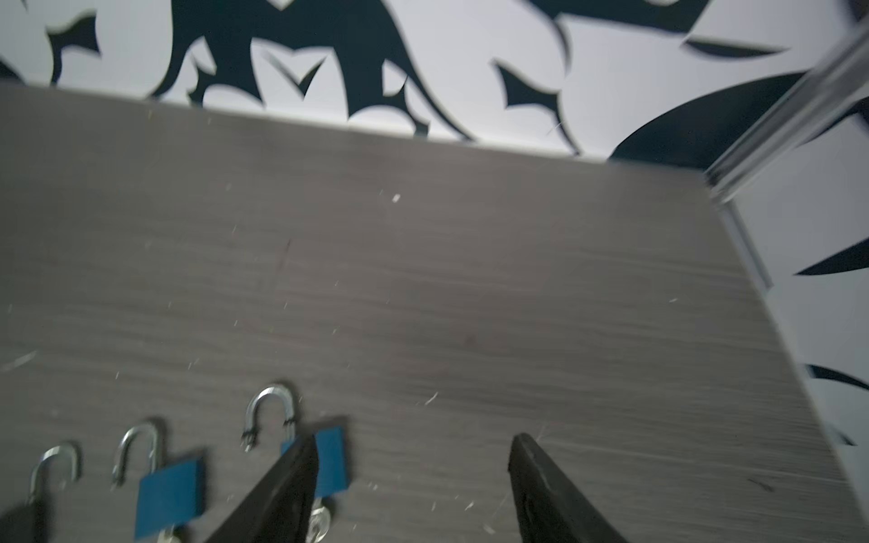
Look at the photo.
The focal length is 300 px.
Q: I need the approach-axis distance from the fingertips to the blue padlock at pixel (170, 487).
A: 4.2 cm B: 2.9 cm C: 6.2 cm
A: C: 6.2 cm
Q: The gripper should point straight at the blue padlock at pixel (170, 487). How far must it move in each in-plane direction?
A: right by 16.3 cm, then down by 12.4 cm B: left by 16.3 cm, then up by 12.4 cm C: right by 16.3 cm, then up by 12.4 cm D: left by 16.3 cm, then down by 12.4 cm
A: D: left by 16.3 cm, then down by 12.4 cm
